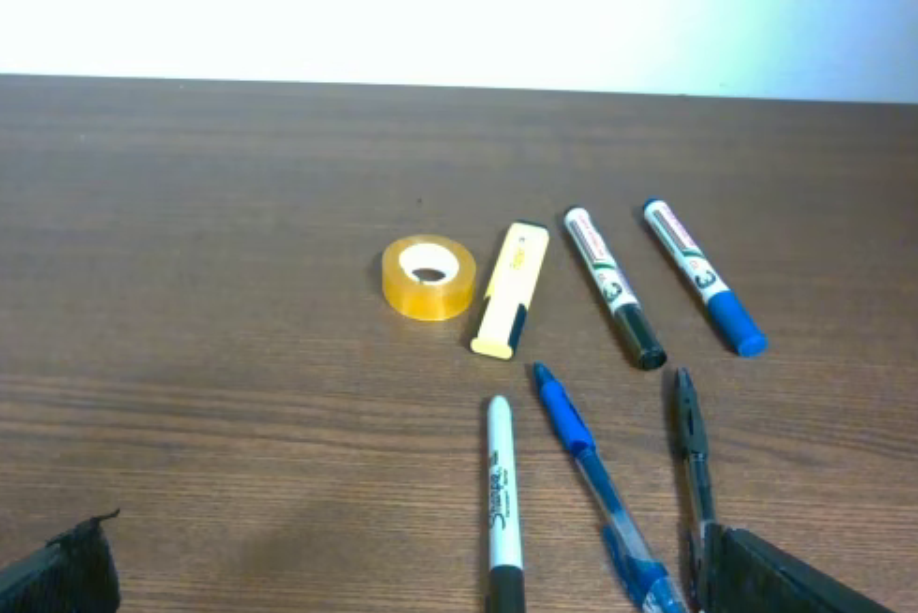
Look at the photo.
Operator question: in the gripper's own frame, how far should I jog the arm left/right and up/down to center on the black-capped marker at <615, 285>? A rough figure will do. 11cm to the right and 5cm down.
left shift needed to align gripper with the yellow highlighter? Nope.
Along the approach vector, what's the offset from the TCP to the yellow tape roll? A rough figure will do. 27cm.
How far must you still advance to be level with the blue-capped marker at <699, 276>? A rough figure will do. 27cm.
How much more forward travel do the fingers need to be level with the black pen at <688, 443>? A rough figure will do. 16cm.
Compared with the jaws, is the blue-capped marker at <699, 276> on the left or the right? Right.
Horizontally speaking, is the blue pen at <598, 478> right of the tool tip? Yep.
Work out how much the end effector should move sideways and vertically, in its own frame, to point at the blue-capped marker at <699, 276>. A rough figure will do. 17cm to the right and 4cm down.
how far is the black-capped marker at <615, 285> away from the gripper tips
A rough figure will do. 28cm.
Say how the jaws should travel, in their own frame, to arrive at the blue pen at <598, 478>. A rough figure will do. 8cm to the right, 9cm down and 14cm forward.
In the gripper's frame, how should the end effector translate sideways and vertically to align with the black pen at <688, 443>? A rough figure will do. 12cm to the right and 9cm down.
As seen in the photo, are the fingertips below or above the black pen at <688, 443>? Below.
